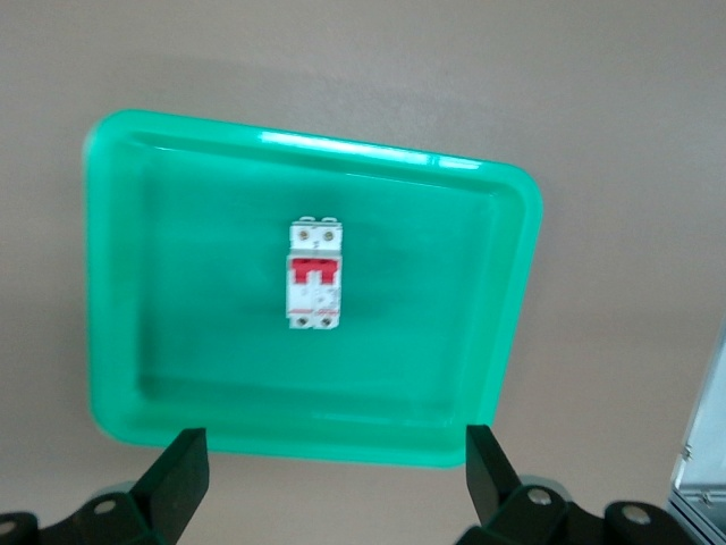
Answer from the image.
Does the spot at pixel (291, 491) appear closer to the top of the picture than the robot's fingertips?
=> Nope.
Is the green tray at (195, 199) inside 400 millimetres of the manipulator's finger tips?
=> yep
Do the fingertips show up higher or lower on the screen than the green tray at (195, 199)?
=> The fingertips are lower in the picture.
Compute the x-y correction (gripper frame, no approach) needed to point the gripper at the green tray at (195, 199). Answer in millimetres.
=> In the gripper's frame, pointing the fingers straight at the green tray at (195, 199) calls for a shift of 118 millimetres left and 97 millimetres up.
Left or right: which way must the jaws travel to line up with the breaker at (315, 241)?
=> For alignment with the breaker at (315, 241), the direction of travel is left.
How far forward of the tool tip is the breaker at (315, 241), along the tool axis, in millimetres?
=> The along-axis distance from the fingertips to the breaker at (315, 241) works out to 152 millimetres.
